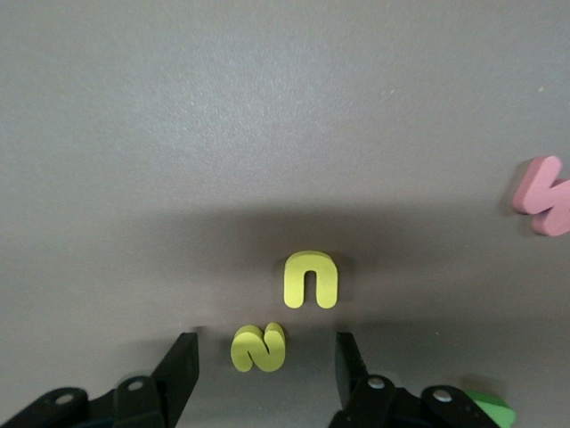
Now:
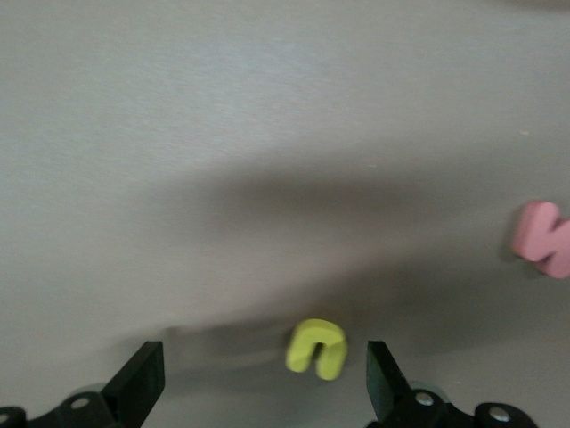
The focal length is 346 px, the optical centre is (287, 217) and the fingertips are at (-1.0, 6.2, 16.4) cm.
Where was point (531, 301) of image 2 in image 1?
[522, 260]
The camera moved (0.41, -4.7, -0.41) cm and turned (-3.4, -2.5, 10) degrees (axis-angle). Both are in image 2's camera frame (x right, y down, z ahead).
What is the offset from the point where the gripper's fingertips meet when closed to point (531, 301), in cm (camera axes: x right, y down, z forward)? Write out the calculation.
In image 1: (522, 260)
Lens distortion: small
Corrected for the turn = (522, 260) rotated by (3.4, 2.5, -10) degrees = (546, 196)
Disparity in y = 196 - 301 = -105 px
Pixels from centre = 196 - 217 = -21 px
Depth = (focal length · move down - pixels from centre · move ahead) / disparity = (346 · (-4.7) - (-21) · (-0.41)) / (-105) = (-1626.2 - 8.61) / (-105) = -1634.81 / (-105) = 15.6 cm
Right of the camera = (x - centre x) · depth / focal length = (531 - 287) · 15.6 / 346 = 11.0 cm
Down from the camera = (y - centre y) · depth / focal length = (301 - 217) · 15.6 / 346 = 3.8 cm
Offset = (right, down, depth) - fingertips = (11.0, 3.8, 15.6) - (-1.0, 6.2, 16.4) = (12.0, -2.4, -0.8) cm
Between the fingers? no
